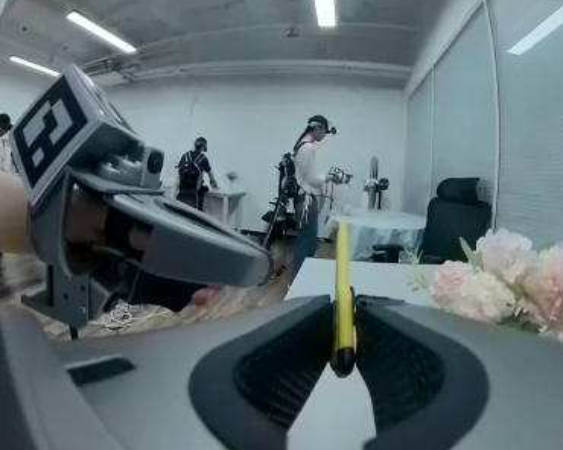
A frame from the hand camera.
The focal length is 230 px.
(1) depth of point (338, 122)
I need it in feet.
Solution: 10.7 ft.
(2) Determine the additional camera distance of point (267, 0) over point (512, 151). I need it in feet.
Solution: 5.6 ft.
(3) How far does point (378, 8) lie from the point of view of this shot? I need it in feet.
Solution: 6.9 ft.
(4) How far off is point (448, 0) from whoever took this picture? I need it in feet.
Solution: 3.6 ft.
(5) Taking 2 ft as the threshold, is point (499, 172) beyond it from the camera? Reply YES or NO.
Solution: YES.
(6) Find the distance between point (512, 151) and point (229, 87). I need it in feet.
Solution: 14.2 ft.
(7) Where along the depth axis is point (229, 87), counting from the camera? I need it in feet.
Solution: 12.5 ft.
